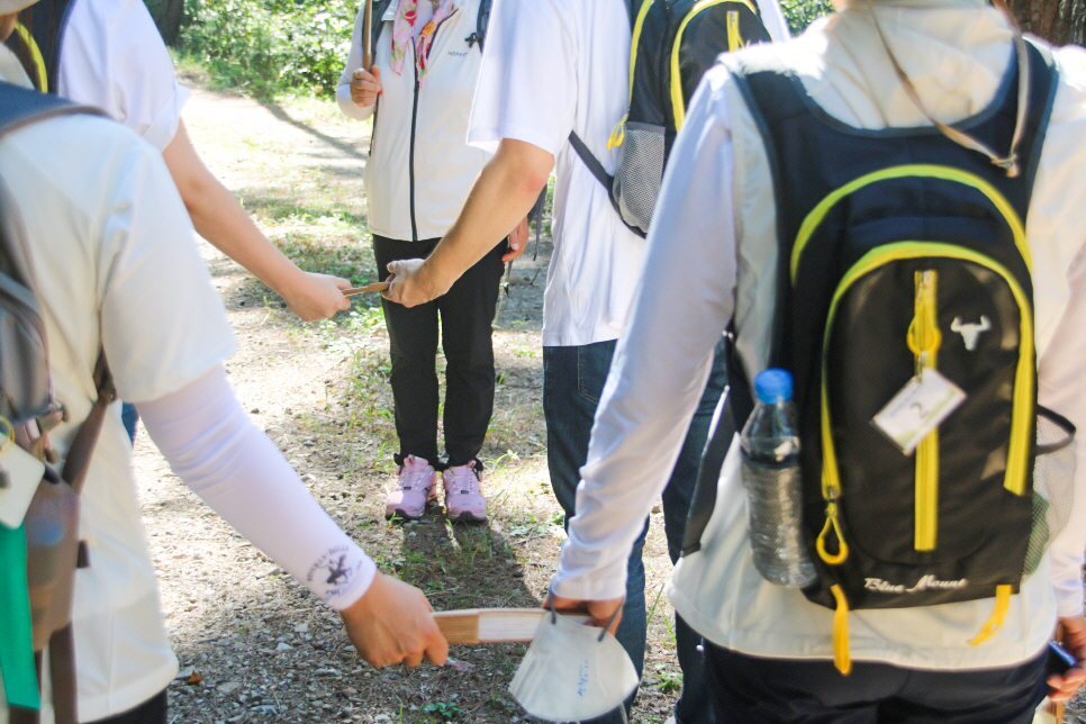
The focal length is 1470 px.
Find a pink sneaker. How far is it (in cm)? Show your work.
Position in the image: (412, 489)
Edges: (399, 516), (426, 462)
Size in the image = sqrt((426 - 399)^2 + (516 - 462)^2) = 60 px
True size: about 13.2 cm
Distance = focal length * true size / size in the image = 1470 * 13.2 / 60 = 323.4 cm
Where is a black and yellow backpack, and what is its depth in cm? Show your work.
Position in the image: (895, 329)
Edges: (890, 132), (926, 604)
Size in the image = sqrt((926 - 890)^2 + (604 - 132)^2) = 473 px
True size: about 41.9 cm
Distance = focal length * true size / size in the image = 1470 * 41.9 / 473 = 130.2 cm
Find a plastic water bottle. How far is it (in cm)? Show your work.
Position in the image: (775, 483)
Edges: (768, 371), (781, 585)
Size in the image = sqrt((781 - 768)^2 + (585 - 371)^2) = 214 px
True size: about 19.4 cm
Distance = focal length * true size / size in the image = 1470 * 19.4 / 214 = 133.3 cm
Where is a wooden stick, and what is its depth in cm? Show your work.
Position in the image: (494, 624)
Edges: (437, 626), (589, 618)
Size in the image = sqrt((589 - 437)^2 + (626 - 618)^2) = 152 px
True size: about 17.1 cm
Distance = focal length * true size / size in the image = 1470 * 17.1 / 152 = 165.4 cm
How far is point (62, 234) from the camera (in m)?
1.242
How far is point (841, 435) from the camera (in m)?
1.306
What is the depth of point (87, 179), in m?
1.247
